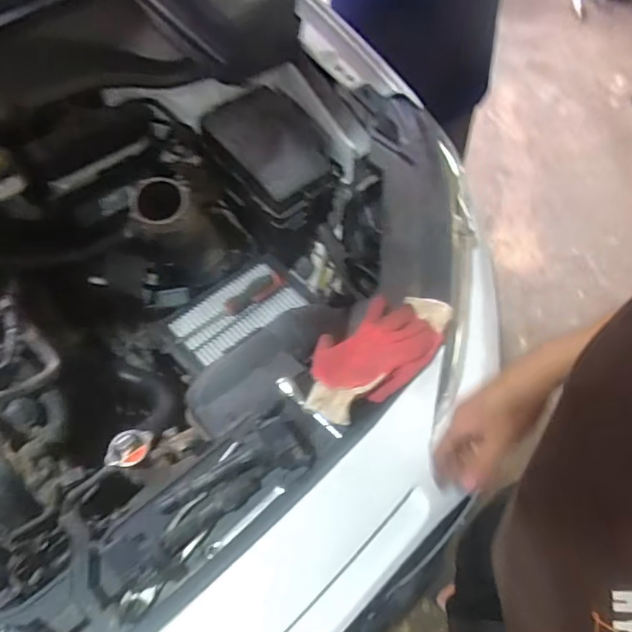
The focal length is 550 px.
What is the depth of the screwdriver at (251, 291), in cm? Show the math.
Opposite edges: (224, 310), (282, 277)
Actual size parallel to the image plane ≈ 11.1 cm
Size in the image = √((282 - 224)² + (310 - 277)²) = 67 px
Depth = focal length × actual size / size in the image = 550 × 11.1 / 67 = 91.1 cm
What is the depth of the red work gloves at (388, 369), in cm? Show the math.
Opposite edges: (307, 407), (446, 303)
Actual size parallel to the image plane ≈ 22.2 cm
Size in the image = √((446 - 307)² + (407 - 303)²) = 174 px
Depth = focal length × actual size / size in the image = 550 × 22.2 / 174 = 70.2 cm
